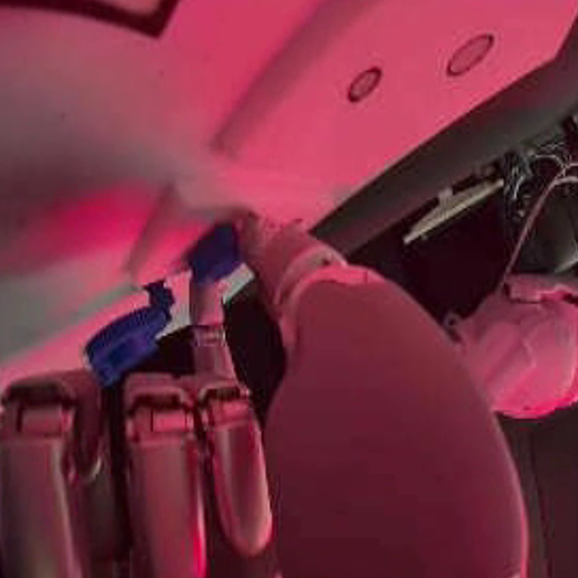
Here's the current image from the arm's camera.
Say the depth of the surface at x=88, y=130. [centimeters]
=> 5.1 cm.
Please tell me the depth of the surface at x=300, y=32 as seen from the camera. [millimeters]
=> 63 mm.
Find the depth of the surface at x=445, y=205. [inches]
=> 50.1 in.
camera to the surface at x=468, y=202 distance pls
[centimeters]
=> 120.7 cm.
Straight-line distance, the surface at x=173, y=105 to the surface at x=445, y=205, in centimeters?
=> 146.9 cm.
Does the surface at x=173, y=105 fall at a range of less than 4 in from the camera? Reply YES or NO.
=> YES.
